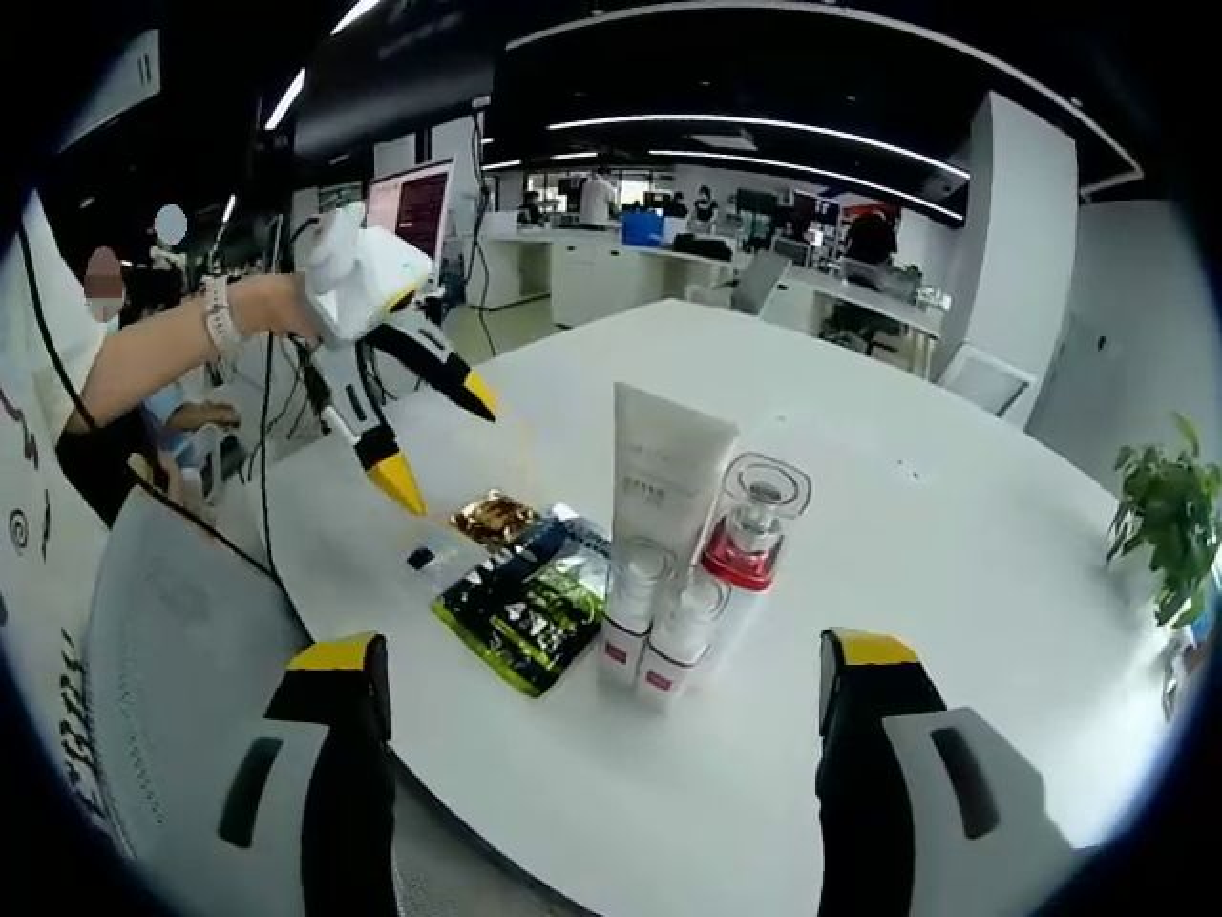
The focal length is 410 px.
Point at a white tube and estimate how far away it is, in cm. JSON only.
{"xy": [673, 449], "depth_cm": 17.5}
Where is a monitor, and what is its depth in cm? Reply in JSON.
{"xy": [409, 201], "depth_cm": 56.9}
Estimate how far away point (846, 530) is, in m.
0.367
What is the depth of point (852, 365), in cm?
80.7
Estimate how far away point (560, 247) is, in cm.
272.6
